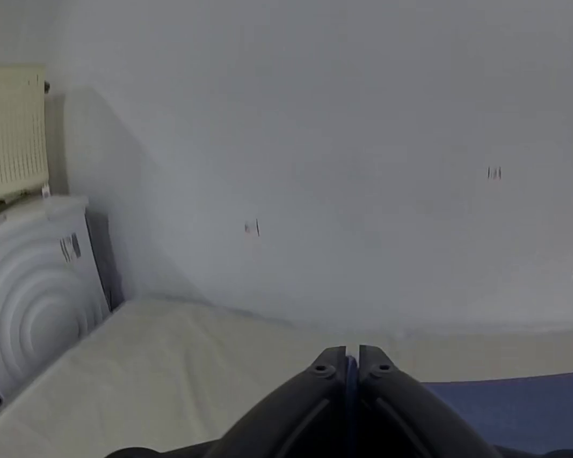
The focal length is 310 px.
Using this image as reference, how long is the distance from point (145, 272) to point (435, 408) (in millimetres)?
1174

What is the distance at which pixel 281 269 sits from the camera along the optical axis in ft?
2.915

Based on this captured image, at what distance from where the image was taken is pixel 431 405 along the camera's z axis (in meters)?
0.066

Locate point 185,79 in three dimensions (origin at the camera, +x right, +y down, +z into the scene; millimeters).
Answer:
(-312, -428, 807)

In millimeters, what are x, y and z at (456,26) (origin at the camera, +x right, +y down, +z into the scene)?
(386, -492, 545)

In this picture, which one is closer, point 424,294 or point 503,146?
point 503,146

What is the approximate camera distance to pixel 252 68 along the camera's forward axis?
0.739 metres

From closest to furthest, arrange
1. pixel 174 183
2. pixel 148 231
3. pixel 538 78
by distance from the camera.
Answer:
pixel 538 78 < pixel 174 183 < pixel 148 231

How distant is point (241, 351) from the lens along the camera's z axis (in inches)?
28.83

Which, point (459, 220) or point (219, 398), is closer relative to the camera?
point (219, 398)

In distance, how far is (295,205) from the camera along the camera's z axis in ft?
2.676

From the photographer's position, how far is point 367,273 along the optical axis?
80.9 centimetres

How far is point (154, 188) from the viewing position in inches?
37.57

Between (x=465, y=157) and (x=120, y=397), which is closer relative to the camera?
(x=120, y=397)

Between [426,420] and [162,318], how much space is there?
0.921 m

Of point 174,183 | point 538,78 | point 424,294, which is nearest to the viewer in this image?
point 538,78

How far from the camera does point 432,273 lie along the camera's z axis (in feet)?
2.464

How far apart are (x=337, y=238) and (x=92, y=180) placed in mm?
953

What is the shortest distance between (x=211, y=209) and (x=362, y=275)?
477mm

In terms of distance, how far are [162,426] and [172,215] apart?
0.634 metres

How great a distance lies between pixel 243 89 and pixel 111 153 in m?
0.565

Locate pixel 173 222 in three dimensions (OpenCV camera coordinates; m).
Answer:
(-0.371, -0.017, 0.968)

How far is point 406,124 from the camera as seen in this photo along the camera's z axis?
2.174ft
